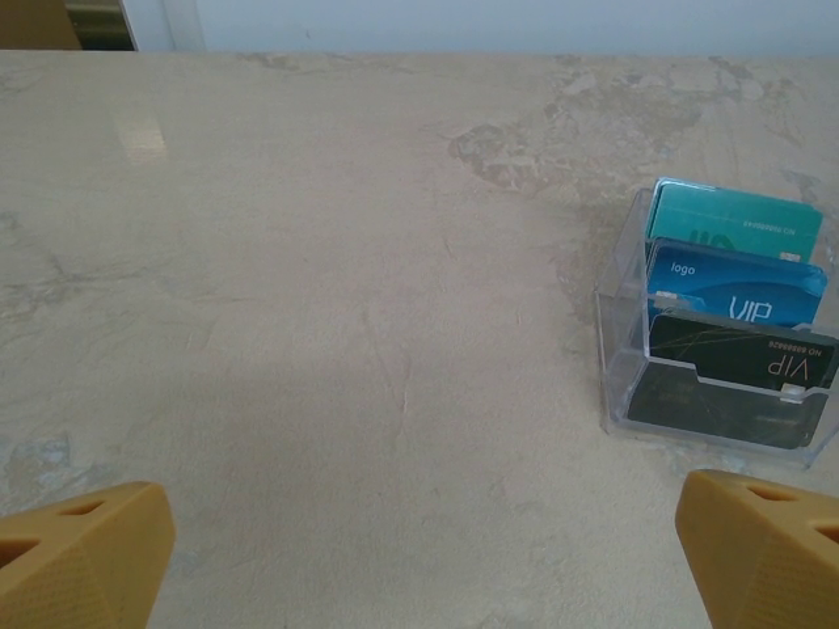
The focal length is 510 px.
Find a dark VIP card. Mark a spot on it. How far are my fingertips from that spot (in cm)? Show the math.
Where the fingertips would meet: pixel (418, 497), depth ≈ 9.4 cm
Dark VIP card: pixel (764, 357), depth ≈ 23.9 cm
Forward = object depth - fingertip depth = 23.9 - 9.4 = 14.5 cm
Right of the fingertips ≈ 16.5 cm
Down from the fingertips ≈ -1.3 cm
Straight-line distance = √(forward² + right² + down²) = √(14.5² + 16.5² + (-1.3)²) = 22.0 cm
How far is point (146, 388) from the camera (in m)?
0.246
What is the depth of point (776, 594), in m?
0.070
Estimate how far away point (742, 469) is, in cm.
25.2
